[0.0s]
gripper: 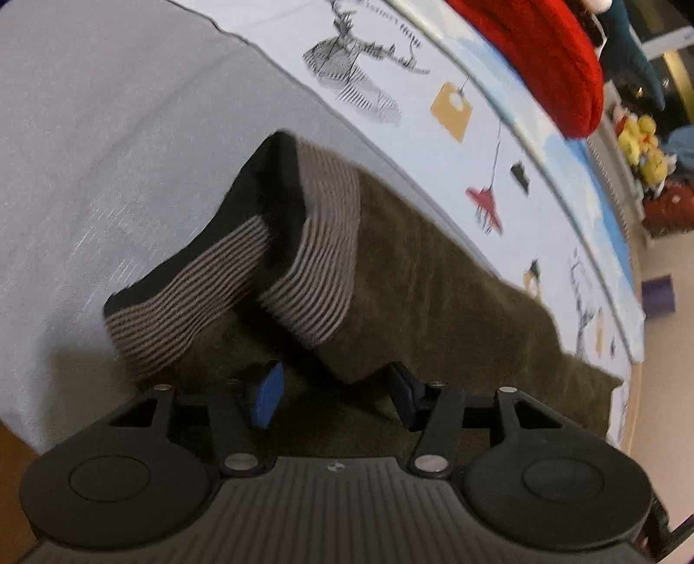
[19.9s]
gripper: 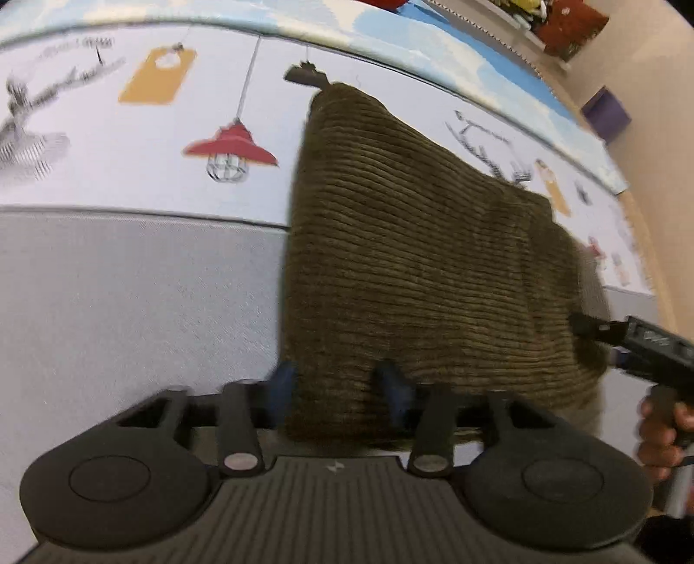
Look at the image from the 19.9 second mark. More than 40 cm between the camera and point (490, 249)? No.
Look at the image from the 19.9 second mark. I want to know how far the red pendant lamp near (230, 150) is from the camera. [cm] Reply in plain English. 24.3 cm, roughly.
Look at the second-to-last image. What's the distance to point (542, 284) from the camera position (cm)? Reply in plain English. Depth: 41.7 cm.
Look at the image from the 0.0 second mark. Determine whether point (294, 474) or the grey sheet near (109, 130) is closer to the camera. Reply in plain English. The nearer one is point (294, 474).
